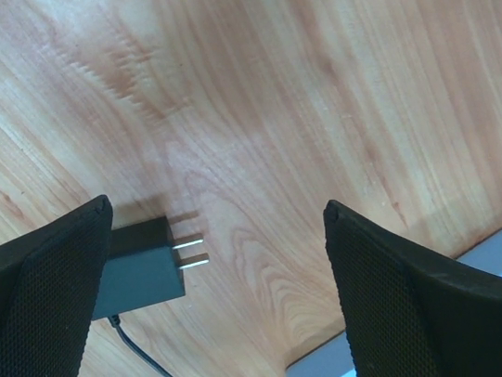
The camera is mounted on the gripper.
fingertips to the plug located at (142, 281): 66 mm
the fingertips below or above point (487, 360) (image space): above
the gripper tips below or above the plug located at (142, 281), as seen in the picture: above
